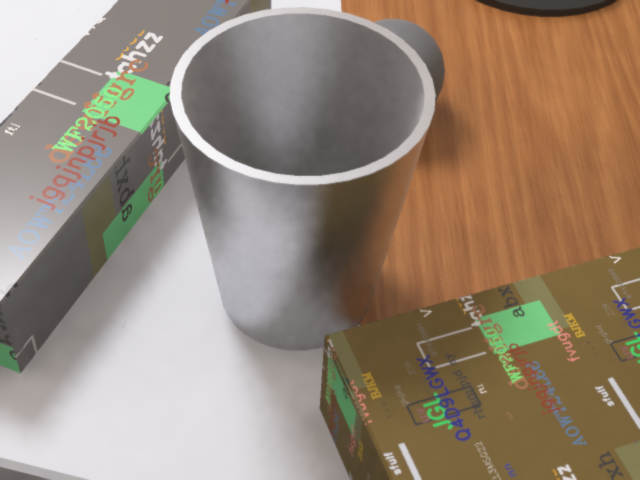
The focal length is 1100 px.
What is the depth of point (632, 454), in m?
0.289
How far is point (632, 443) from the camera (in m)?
0.291
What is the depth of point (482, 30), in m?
0.467
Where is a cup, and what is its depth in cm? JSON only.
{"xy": [300, 124], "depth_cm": 35.4}
